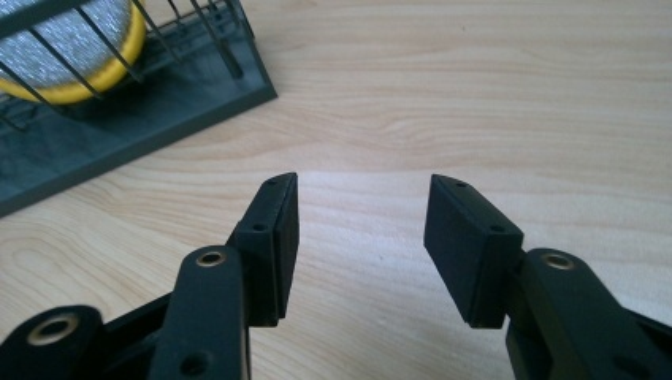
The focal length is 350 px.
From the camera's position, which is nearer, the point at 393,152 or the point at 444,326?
the point at 444,326

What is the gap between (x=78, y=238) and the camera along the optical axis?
21.7 cm

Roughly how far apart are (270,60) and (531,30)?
0.617 ft

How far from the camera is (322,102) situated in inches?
9.10

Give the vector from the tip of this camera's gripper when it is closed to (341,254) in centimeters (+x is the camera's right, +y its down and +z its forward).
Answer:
(-0.6, 2.4, 5.3)

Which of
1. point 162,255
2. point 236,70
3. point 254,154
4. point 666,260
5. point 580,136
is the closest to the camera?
point 666,260

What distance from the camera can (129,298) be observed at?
0.598 feet

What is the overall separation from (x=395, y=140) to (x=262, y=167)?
8.1cm

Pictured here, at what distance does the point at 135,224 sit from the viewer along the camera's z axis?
0.212 meters

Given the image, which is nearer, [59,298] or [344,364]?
[344,364]

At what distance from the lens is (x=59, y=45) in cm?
20.0

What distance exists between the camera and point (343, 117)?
0.217 metres

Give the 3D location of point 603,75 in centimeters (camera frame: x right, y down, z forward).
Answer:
(14.5, -6.2, 18.5)

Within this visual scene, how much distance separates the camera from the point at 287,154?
8.34 inches

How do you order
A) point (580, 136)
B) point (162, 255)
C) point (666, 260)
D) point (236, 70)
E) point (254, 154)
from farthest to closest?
point (236, 70) → point (254, 154) → point (162, 255) → point (580, 136) → point (666, 260)

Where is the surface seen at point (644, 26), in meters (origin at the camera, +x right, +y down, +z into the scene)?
(0.179, -0.095, 0.199)

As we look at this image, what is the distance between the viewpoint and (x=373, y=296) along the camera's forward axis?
15.0 centimetres

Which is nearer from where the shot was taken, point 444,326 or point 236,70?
point 444,326

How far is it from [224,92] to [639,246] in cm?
24.7

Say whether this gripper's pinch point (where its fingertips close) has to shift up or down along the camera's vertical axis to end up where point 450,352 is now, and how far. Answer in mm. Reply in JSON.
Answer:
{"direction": "down", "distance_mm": 55}

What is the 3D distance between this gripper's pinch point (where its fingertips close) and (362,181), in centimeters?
7.4

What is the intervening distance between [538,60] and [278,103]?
0.545 ft

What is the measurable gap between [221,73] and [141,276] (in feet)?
0.493

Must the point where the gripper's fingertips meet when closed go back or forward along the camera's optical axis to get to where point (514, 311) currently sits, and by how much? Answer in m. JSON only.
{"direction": "back", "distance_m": 0.040}

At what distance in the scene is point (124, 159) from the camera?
9.59 inches

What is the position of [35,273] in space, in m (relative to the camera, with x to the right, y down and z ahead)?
(-0.184, 0.051, 0.210)

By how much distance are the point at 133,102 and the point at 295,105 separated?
12.8cm
